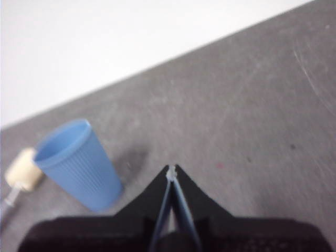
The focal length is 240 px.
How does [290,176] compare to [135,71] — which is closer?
[290,176]

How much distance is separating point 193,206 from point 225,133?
26.7 cm

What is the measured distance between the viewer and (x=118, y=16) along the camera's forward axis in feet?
2.232

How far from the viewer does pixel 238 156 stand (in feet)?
0.973

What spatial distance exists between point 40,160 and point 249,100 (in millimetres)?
315

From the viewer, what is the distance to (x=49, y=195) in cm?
39.7

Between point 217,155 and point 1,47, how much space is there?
763 millimetres

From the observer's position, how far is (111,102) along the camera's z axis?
0.626 m

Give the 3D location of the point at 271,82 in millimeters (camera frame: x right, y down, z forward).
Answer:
(167, -72, 400)

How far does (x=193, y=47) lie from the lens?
72.4 cm

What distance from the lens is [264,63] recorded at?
462mm

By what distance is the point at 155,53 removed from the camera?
0.744m

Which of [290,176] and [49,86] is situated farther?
[49,86]

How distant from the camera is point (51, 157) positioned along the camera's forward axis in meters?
0.316

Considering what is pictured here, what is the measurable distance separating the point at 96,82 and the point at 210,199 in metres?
0.773

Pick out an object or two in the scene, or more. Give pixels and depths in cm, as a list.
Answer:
- cup (79, 162): 28.3 cm

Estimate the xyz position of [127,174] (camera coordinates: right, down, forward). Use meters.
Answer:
(-0.068, 0.074, 0.360)

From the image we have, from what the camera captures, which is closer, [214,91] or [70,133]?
[70,133]
